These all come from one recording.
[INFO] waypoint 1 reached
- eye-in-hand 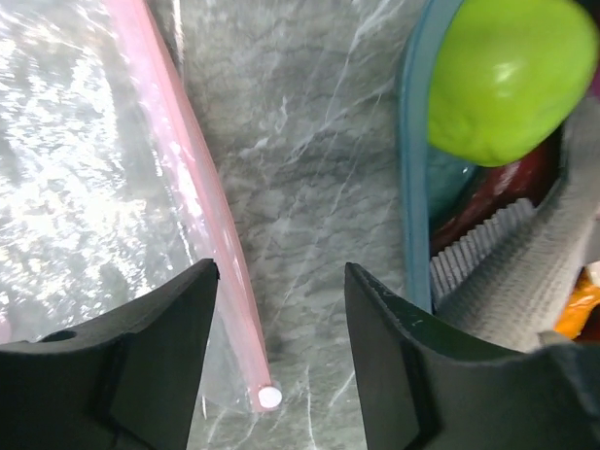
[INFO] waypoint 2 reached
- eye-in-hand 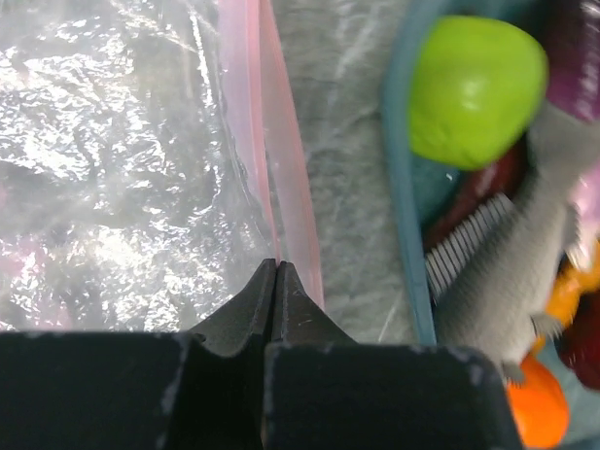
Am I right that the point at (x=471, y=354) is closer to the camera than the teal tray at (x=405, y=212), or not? Yes
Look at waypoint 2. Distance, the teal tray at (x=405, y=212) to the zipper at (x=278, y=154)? 9.6 cm
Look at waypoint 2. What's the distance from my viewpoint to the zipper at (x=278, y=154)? 24.3 cm
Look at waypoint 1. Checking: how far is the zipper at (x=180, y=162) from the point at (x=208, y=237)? 4.8 cm
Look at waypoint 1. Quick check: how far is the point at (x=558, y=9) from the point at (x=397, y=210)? 13.2 cm
